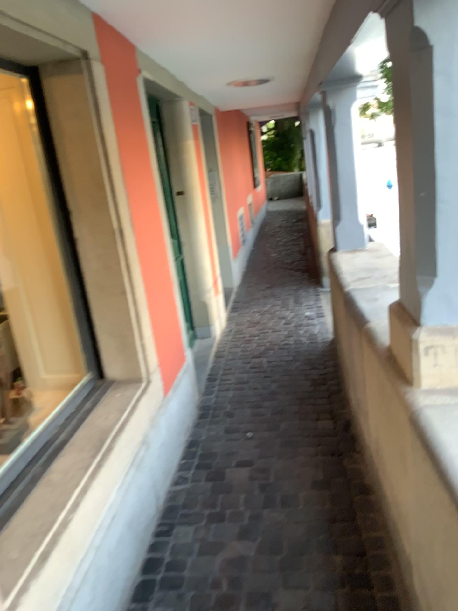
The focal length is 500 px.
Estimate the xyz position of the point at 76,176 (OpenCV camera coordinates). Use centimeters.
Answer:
(-63, -52, 207)

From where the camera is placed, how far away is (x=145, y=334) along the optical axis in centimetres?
232

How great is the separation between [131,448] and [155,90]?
254 centimetres

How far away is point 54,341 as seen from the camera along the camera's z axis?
7.93ft

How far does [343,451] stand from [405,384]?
111 centimetres

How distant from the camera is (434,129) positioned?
1.33m

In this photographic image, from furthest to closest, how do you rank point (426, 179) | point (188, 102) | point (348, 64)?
point (188, 102), point (348, 64), point (426, 179)

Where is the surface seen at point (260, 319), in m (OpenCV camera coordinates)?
(0.28, 0.15, 4.68)

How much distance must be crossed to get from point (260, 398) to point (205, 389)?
0.43m

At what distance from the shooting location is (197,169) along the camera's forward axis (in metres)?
4.34

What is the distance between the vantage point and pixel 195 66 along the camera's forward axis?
3.29 m

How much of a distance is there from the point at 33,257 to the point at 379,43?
5.61 ft

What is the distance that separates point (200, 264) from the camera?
4.23 meters

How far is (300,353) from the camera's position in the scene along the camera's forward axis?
3852mm

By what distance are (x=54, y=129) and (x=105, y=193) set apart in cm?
31

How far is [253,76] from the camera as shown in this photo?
3836mm

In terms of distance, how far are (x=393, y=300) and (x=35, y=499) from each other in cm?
157

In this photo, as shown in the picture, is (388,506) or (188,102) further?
(188,102)

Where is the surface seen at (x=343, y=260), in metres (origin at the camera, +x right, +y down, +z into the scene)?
(0.74, -0.28, 3.30)

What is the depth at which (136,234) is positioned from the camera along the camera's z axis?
92.0 inches

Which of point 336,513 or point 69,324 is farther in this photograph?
point 69,324

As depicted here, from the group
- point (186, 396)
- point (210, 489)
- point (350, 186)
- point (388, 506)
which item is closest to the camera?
point (388, 506)
